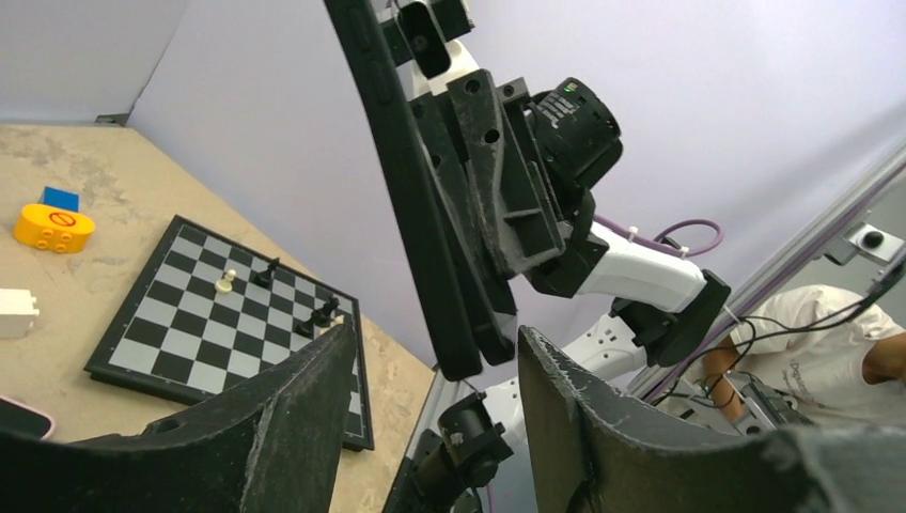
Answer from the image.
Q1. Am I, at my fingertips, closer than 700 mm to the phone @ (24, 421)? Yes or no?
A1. yes

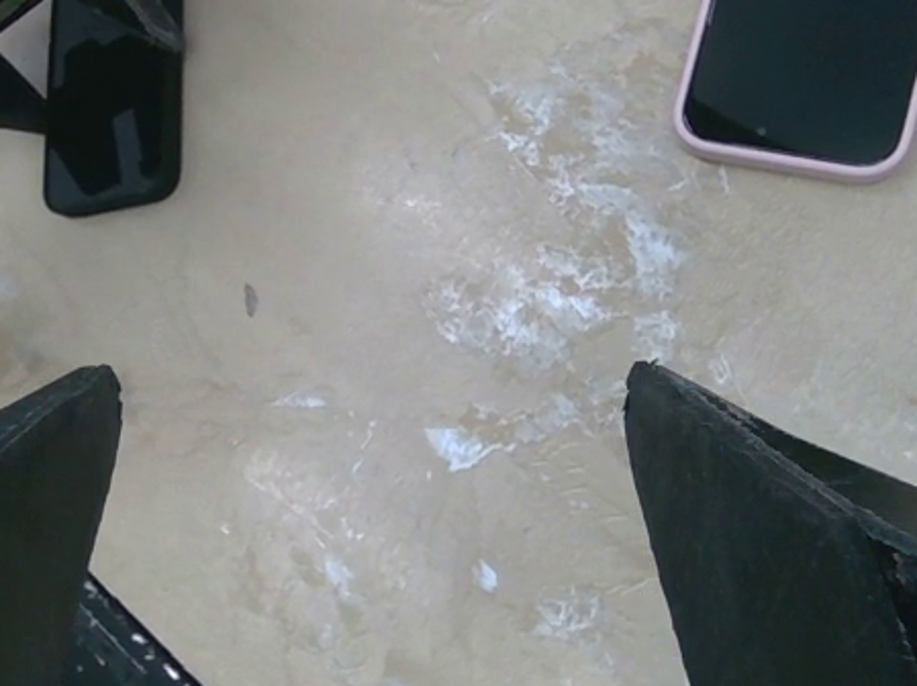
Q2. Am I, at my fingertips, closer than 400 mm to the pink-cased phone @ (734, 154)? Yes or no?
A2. yes

